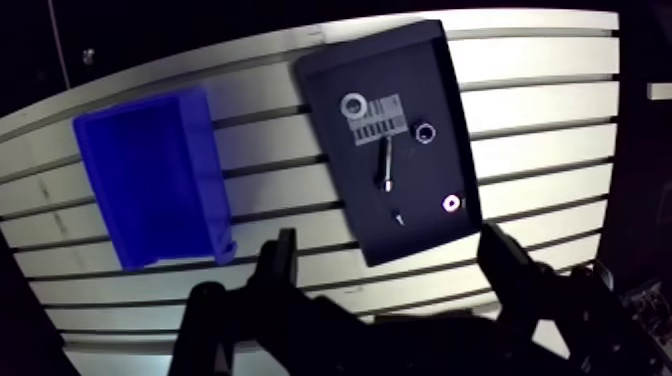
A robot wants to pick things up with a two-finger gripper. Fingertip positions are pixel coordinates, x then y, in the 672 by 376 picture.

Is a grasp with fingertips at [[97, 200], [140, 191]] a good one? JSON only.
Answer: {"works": true}

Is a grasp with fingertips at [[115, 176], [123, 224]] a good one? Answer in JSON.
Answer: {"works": false, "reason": "too_narrow"}

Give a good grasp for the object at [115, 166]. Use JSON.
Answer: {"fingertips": [[186, 189], [233, 184]]}

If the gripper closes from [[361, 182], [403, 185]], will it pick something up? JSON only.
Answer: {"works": true}

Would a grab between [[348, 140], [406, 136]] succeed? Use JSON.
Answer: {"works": false, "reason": "slips"}

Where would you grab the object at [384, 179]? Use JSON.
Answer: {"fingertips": [[368, 162], [401, 163]]}

